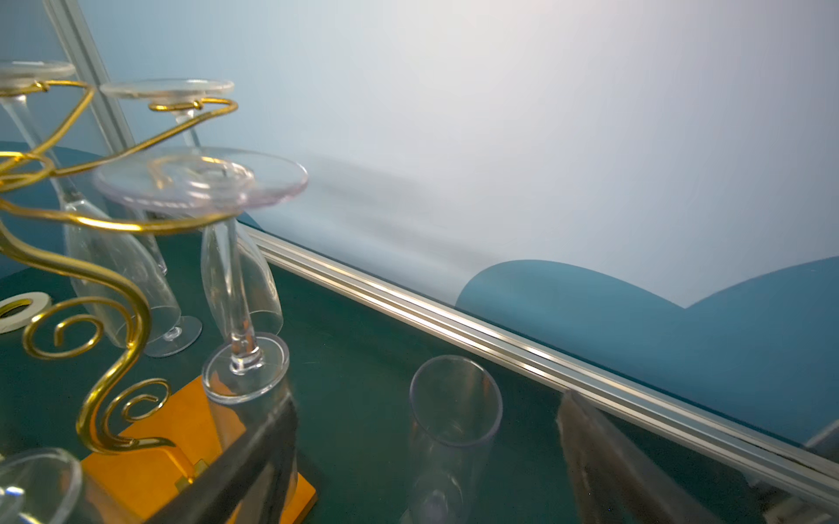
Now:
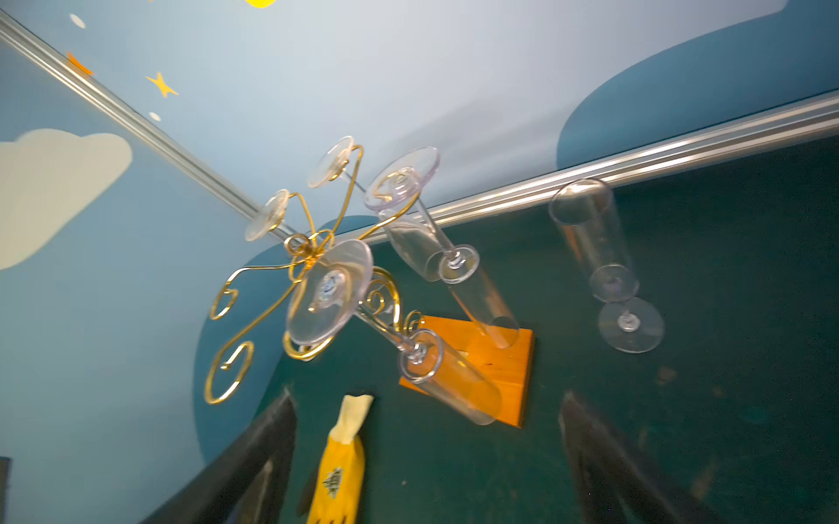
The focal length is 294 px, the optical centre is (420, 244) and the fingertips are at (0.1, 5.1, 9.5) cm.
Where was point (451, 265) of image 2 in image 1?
[234, 366]
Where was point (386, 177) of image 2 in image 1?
[199, 157]
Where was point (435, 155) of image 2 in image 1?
[299, 180]
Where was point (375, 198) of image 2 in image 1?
[145, 172]
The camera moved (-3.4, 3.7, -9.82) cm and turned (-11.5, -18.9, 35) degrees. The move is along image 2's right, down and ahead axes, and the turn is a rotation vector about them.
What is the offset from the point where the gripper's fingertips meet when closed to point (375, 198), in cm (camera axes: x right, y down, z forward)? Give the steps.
In image 1: (145, 172)
Lens distortion: small
Corrected for the turn = (145, 172) rotated by (11.5, 18.9, -35) degrees = (273, 248)
Disparity in x = 273 - 375 = -102 px
Pixels from centre = 273 - 420 = -147 px
Depth = (focal length × move right - pixels from centre × move ahead) / disparity = (294 × (-3.4) - (-147) × (-9.82)) / (-102) = (-999.6 - 1443.54) / (-102) = -2443.14 / (-102) = 24.0 cm
Right of the camera ≈ -3.7 cm
Down from the camera ≈ -3.5 cm
Offset = (right, down, depth) - fingertips = (-3.7, -3.5, 24.0) - (0.1, 5.1, 9.5) = (-3.8, -8.6, 14.5) cm
Between the fingers? no
